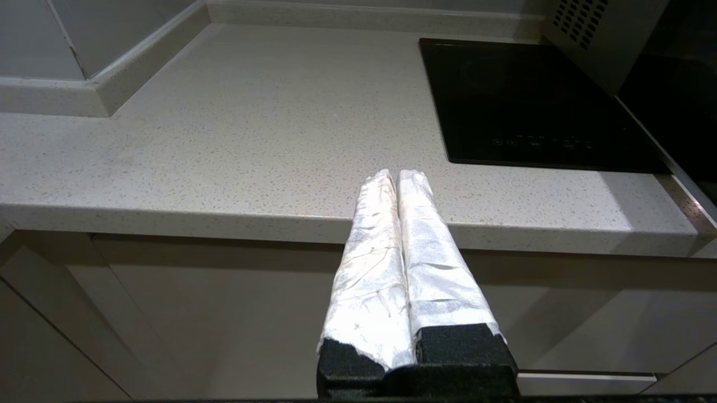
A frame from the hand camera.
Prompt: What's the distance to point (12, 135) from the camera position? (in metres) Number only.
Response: 0.490

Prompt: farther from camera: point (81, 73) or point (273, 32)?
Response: point (273, 32)

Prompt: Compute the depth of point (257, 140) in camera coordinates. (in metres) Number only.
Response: 0.492

